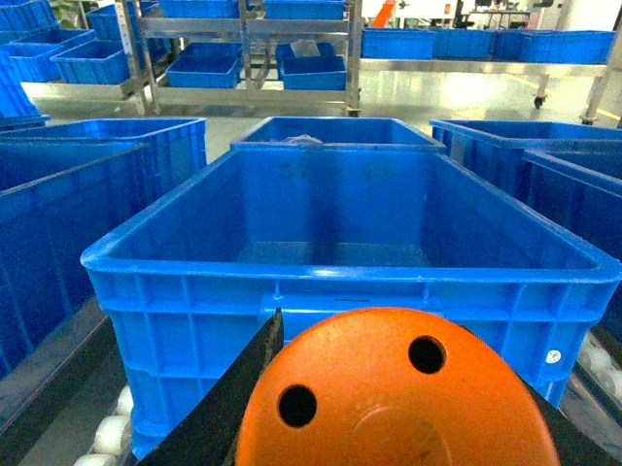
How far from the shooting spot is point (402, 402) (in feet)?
0.20

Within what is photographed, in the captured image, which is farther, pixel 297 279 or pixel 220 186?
pixel 220 186

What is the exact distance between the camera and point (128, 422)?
0.32 metres

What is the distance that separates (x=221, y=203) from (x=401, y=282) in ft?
1.11

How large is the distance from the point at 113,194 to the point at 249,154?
199mm

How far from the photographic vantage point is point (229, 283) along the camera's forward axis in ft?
0.72

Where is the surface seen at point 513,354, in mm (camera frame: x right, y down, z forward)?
(122, 70, 242)

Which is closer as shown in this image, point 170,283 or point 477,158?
point 170,283

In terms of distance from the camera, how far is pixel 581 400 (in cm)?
33.9

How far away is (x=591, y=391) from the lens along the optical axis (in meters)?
0.36

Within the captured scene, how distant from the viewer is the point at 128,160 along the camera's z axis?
0.58m

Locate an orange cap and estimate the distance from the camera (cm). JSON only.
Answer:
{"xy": [389, 398], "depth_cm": 6.2}

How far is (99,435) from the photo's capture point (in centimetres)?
31.0

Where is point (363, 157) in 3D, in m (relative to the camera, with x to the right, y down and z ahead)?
(0.071, -0.130, 0.600)

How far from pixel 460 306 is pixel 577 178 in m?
0.37

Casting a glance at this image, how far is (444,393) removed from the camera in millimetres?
68

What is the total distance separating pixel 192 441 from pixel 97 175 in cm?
52.1

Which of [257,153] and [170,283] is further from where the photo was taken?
[257,153]
